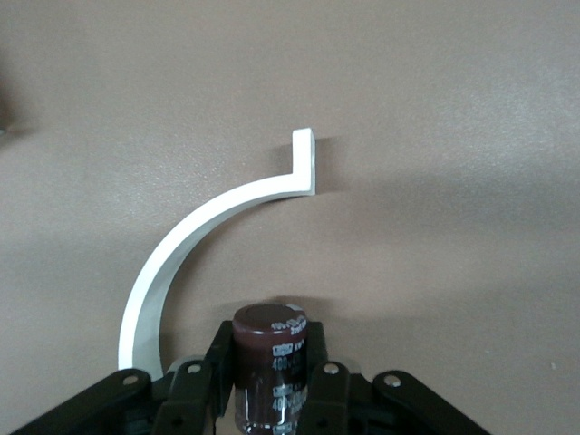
<question>how far is it point (126, 187) to the electrolytic capacitor at (271, 361)</question>
<answer>~11.0cm</answer>
<question>Find the distance between point (83, 414) and the white curved bracket at (176, 244).</question>
<answer>~6.9cm</answer>
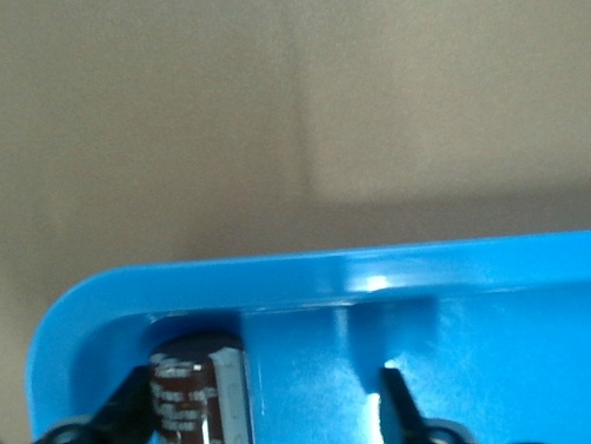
<question>how far is it the electrolytic capacitor at (199, 422) to point (460, 93)</question>
<answer>~12.8cm</answer>
<question>Find the distance between point (316, 38) and point (413, 358).</question>
<answer>~11.1cm</answer>
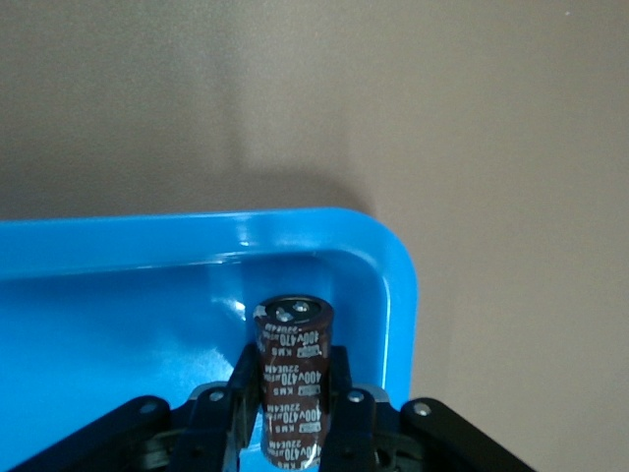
<question>how far is it point (90, 102) to the capacitor at (293, 379)</question>
<answer>~11.2cm</answer>
<question>Find the distance between point (316, 453) and point (438, 144).</question>
<answer>~13.2cm</answer>
